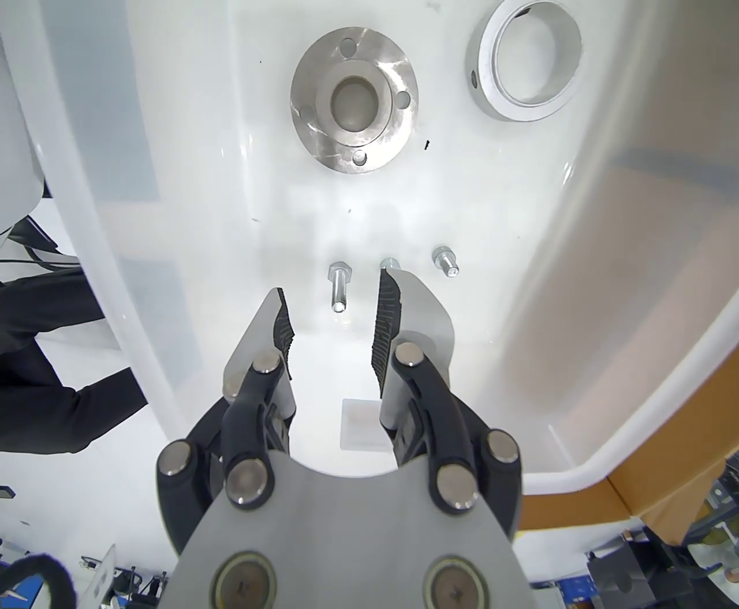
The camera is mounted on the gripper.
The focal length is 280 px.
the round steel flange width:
5.6cm
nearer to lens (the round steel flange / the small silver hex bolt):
the round steel flange
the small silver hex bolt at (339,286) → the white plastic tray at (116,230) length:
11.0cm
